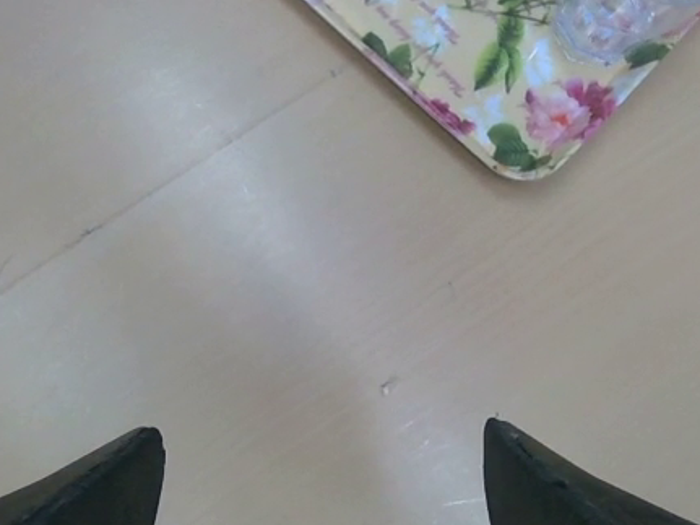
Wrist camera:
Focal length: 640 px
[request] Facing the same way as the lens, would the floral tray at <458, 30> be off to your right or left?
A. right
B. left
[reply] A
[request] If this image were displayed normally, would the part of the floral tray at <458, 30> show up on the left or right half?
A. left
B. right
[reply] B
